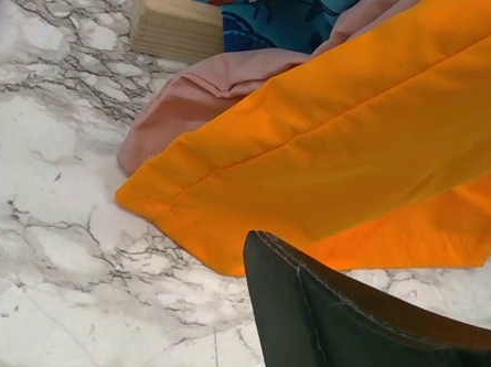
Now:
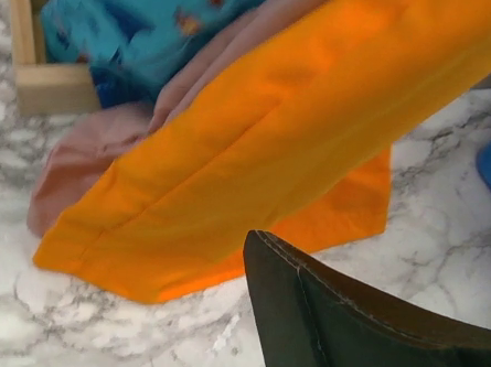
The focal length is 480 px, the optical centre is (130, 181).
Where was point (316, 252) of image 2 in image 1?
[405, 269]
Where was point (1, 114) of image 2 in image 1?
[111, 43]
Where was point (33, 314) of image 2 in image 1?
[102, 252]
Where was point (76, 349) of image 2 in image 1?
[139, 301]
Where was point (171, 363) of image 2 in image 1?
[235, 342]
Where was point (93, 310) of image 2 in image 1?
[164, 265]
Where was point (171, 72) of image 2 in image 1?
out of view
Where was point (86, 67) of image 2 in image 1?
[218, 10]
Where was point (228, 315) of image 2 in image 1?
hidden
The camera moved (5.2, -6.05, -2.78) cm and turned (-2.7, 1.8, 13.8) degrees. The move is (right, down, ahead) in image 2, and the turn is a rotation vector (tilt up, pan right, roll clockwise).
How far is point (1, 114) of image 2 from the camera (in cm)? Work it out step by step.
Same point in image 1: (111, 43)
Lens distortion: small
Without the rotation = (111, 43) rotated by (2.7, -1.8, -13.8) degrees = (60, 28)
Parallax in y = 28 - 114 = -86 px
Pixels from centre = 28 - 181 = -153 px
Depth = (focal length × move down - pixels from centre × move ahead) / parallax = (480 × (-6.05) - (-153) × (-2.78)) / (-86) = (-2904 - 425.34) / (-86) = -3329.34 / (-86) = 38.7 cm
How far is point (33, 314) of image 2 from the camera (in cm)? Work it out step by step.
Same point in image 1: (102, 252)
Lens distortion: small
Without the rotation = (102, 252) rotated by (2.7, -1.8, -13.8) degrees = (102, 236)
Parallax in y = 236 - 314 = -78 px
Pixels from centre = 236 - 181 = 55 px
Depth = (focal length × move down - pixels from centre × move ahead) / parallax = (480 × (-6.05) - 55 × (-2.78)) / (-78) = (-2904 - (-152.9)) / (-78) = -2751.1 / (-78) = 35.3 cm
